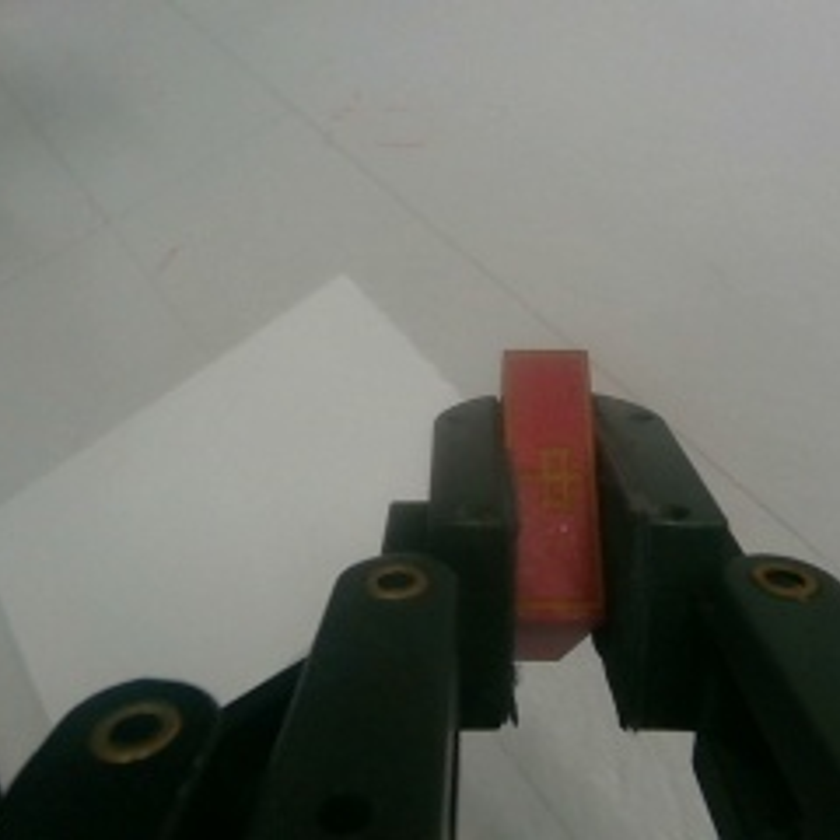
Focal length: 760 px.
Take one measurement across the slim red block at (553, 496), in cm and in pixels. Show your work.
Real span ≈ 4.0 cm
Endpoints: (544, 352), (563, 656)
Span in pixels = √((563 - 544)² + (656 - 352)²) = 305 px
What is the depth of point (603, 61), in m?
0.312
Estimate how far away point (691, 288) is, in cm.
24.4
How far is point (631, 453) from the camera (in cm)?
9.0
